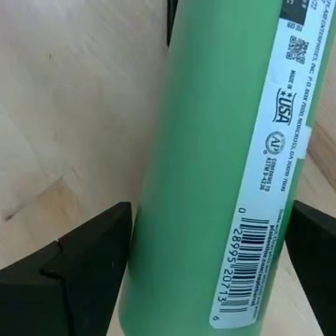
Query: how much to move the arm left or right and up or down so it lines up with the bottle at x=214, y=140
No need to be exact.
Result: 3mm left, then 34mm up
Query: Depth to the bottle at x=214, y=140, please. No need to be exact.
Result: Approximately 78mm
